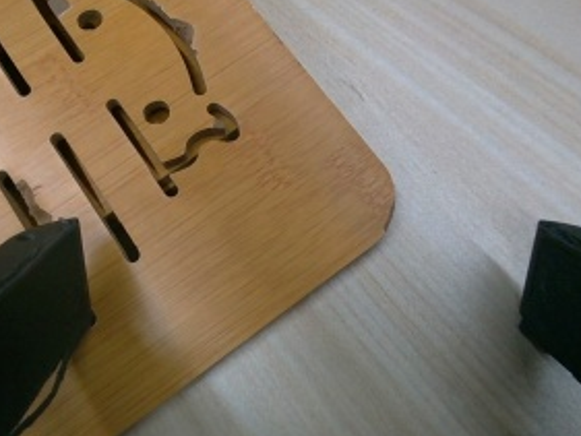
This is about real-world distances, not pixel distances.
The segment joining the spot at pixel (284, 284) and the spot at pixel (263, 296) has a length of 5 mm.
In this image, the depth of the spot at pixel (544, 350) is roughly 97 mm.
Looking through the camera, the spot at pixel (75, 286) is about 76 mm away.
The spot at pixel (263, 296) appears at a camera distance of 98 mm.
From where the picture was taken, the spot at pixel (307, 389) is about 95 mm away.
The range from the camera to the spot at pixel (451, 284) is 102 mm.
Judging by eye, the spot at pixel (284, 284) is 99 mm from the camera.
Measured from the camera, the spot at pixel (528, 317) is 95 mm away.
